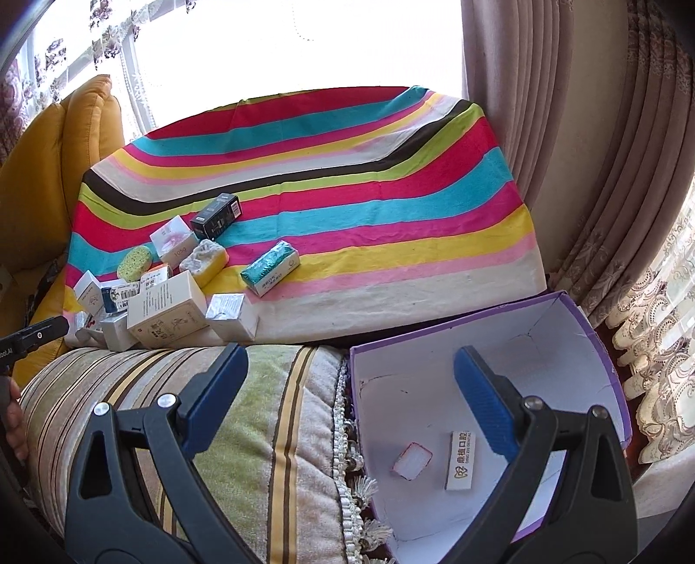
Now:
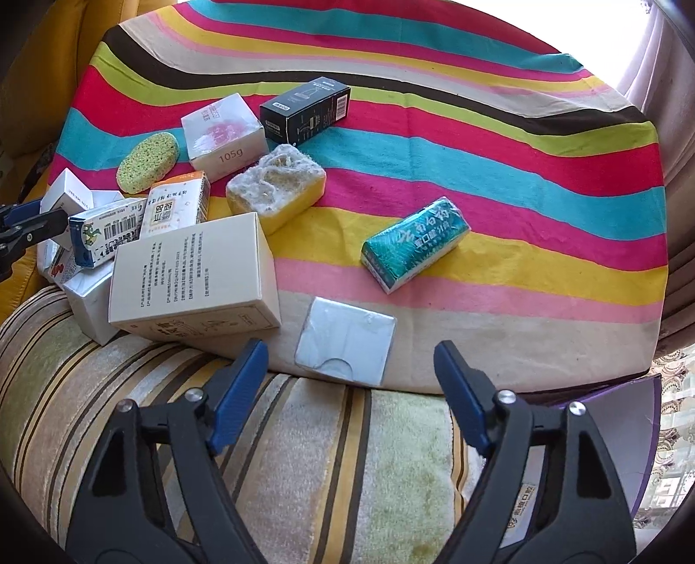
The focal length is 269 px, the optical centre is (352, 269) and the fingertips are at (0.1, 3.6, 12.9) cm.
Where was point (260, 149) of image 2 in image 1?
[195, 245]
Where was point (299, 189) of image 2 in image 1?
[212, 259]
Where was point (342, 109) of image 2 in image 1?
[236, 210]
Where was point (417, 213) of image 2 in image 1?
[266, 253]
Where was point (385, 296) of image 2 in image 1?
[258, 298]
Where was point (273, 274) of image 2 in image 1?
[203, 297]
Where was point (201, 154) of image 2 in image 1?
[164, 253]
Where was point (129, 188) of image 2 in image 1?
[127, 280]
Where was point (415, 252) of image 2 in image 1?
[264, 271]
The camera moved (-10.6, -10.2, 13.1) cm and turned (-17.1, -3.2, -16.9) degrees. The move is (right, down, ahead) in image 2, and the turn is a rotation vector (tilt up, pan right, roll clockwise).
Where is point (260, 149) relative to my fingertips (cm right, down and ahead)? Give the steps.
Same point in image 1: (195, 245)
Lens distortion: large, but it has little effect on this depth
Without the rotation = (195, 245) rotated by (17.1, 3.2, 16.9) degrees = (227, 115)
Disparity in y = 115 - 149 = -34 px
Pixels from centre = 115 - 269 = -154 px
Depth = (focal length * move down - pixels from centre * move ahead) / disparity = (269 * (-10.2) - (-154) * 13.1) / (-34) = (-2743.8 - (-2017.4)) / (-34) = -726.4 / (-34) = 21.4 cm
Right of the camera ≈ -8.2 cm
Down from the camera ≈ -10.9 cm
Offset = (right, down, depth) - fingertips = (-8.2, -10.9, 21.4) - (0.1, 3.6, 12.9) = (-8.3, -14.5, 8.5) cm
Is that point where the fingertips would close? no
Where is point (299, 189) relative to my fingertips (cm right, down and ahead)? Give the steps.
Same point in image 1: (212, 259)
Lens distortion: too large to triangulate
Depth by eye ≈ 17.0 cm
Right of the camera ≈ -3.5 cm
Down from the camera ≈ -5.3 cm
Offset = (right, down, depth) - fingertips = (-3.5, -5.3, 17.0) - (0.1, 3.6, 12.9) = (-3.6, -8.9, 4.1) cm
Is that point where the fingertips would close? no
